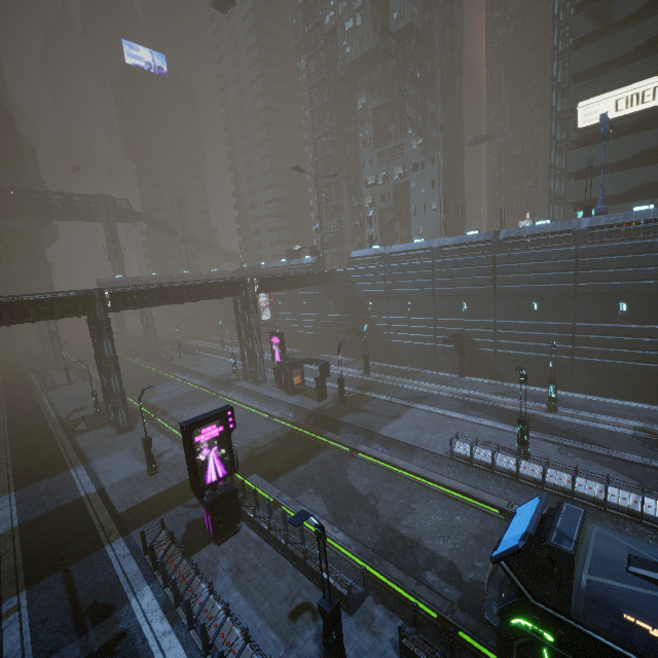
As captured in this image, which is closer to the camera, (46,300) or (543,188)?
(46,300)

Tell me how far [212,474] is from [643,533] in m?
18.7

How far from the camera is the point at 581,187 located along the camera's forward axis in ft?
110

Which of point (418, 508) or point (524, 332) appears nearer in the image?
point (418, 508)

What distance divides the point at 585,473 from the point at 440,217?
3810cm

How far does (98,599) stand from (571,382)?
33.3m

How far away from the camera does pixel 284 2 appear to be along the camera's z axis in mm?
70125

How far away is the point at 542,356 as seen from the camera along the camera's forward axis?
28.5m

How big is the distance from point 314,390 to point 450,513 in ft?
53.3

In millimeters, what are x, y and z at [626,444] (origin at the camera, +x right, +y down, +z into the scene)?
(17853, 6938, 19734)

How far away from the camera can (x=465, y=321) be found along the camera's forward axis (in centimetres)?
3262

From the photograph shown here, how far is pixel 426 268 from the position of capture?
113 feet

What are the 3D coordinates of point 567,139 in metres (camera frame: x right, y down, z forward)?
(26.61, -21.21, 36.78)

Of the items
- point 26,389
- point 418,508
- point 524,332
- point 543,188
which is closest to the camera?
point 418,508

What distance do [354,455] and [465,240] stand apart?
22715 millimetres

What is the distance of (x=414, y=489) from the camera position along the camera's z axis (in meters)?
19.1

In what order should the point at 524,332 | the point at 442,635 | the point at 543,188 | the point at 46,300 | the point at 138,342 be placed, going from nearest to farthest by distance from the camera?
1. the point at 442,635
2. the point at 46,300
3. the point at 524,332
4. the point at 543,188
5. the point at 138,342

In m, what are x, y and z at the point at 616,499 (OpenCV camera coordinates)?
(13.09, 7.75, 14.98)

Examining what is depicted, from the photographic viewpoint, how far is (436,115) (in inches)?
1763

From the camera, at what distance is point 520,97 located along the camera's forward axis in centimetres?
6047

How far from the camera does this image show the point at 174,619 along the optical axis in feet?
38.8

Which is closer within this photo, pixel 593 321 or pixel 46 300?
pixel 46 300

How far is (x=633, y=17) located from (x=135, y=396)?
2440 inches
